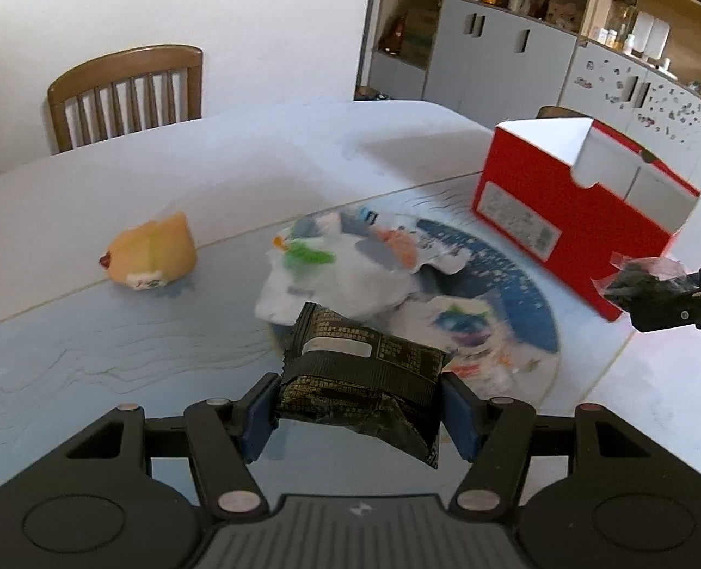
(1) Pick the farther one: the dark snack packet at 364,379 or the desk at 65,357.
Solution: the desk
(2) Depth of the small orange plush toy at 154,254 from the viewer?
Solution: 275 mm
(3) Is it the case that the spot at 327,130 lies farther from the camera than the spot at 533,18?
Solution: nope
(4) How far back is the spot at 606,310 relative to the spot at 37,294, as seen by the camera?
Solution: 66 mm
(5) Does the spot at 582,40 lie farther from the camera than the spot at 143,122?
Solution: yep
